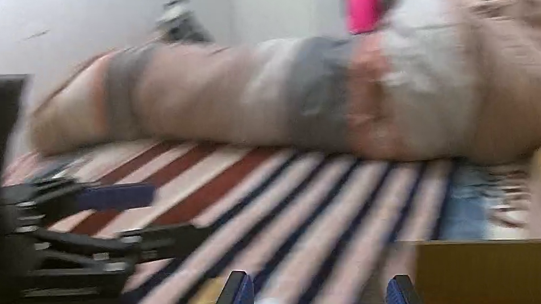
> With the box @ x=487, y=286 as reference, answer right or left: where is the grey strip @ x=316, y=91 in the image?
left
> Quick check: is the grey strip more than 20 centimeters wide?
no
> Versus the box @ x=487, y=286, is the grey strip closer or farther in camera depth?
farther
> If someone slid the box @ x=487, y=286 over to the grey strip, would it travel up or down in the frame?
up
